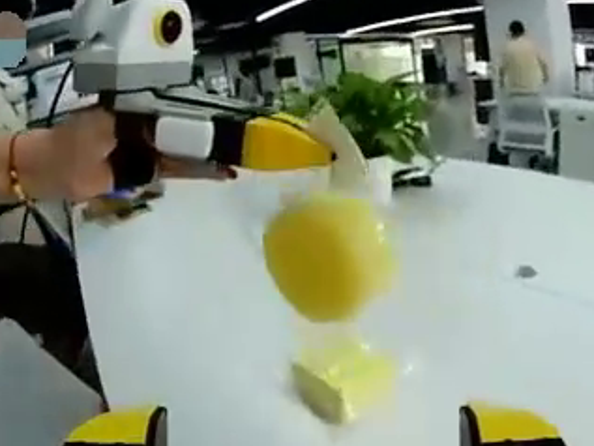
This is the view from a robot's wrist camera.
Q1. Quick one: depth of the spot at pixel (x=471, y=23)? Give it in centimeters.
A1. ~497.2 centimeters

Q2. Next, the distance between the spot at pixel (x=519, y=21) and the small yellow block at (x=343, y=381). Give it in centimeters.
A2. ~571.9 centimeters

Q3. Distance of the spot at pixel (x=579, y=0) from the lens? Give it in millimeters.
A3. ~4195 millimeters

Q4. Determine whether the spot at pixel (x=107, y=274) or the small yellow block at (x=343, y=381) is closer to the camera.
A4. The small yellow block at (x=343, y=381)

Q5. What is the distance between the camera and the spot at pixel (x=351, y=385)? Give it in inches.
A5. ~14.1 inches

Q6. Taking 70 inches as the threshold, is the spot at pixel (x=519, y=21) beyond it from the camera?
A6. Yep

